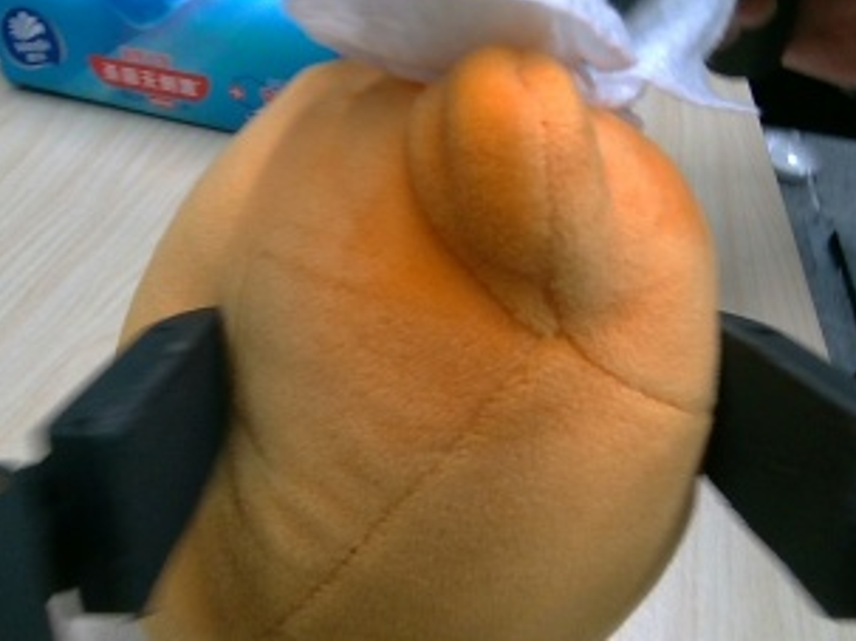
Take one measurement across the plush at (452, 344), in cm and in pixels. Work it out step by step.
True size: about 6.5 cm
Edge pixels: (230, 344), (716, 344)
Apparent size = 716 - 230 = 486 px
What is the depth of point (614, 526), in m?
0.074
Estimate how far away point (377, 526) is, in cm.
7.3
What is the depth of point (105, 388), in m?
0.068
